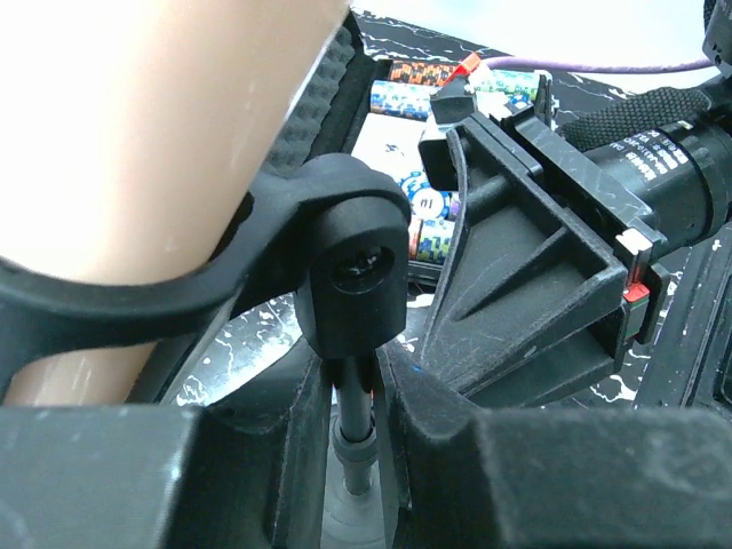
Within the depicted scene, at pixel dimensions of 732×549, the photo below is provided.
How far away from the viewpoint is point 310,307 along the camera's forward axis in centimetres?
8.6

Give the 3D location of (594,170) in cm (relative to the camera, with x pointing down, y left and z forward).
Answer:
(-3.8, -8.4, 15.8)

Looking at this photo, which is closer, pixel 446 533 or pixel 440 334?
pixel 446 533

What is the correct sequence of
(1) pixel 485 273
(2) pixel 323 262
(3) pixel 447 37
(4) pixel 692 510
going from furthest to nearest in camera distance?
1. (3) pixel 447 37
2. (1) pixel 485 273
3. (2) pixel 323 262
4. (4) pixel 692 510

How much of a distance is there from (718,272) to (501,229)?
0.345m

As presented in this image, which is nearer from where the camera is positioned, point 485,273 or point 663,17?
point 485,273

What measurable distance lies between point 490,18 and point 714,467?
0.685 meters

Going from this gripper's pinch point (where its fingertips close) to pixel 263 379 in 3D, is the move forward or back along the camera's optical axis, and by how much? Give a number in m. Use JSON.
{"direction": "back", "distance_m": 0.057}

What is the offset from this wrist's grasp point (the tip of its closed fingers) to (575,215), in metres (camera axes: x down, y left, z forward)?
(-0.039, -0.076, 0.002)

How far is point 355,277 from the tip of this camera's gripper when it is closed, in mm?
69

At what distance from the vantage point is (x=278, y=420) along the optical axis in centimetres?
6.7

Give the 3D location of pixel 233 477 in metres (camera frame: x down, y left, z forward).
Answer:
(0.017, 0.011, 0.039)

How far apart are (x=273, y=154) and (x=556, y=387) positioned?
30.8cm

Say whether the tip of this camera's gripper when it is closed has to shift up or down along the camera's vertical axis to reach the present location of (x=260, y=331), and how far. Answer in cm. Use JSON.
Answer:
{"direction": "down", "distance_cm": 2.6}

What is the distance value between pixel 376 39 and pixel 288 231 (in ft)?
2.119

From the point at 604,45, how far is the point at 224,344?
1.818 feet

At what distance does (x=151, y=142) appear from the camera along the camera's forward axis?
51mm

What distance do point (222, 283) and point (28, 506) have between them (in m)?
0.035

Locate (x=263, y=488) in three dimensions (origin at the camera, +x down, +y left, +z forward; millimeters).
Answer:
(24, 11, 51)

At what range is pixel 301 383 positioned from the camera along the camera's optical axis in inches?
3.54

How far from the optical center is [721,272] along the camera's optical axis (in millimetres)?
392

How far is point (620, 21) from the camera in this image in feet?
1.672

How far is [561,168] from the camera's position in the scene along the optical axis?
163mm

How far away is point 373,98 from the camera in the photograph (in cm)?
48.4

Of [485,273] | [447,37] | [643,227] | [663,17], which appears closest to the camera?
[643,227]

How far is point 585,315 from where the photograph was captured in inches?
5.55

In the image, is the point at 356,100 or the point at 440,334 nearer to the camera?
the point at 440,334
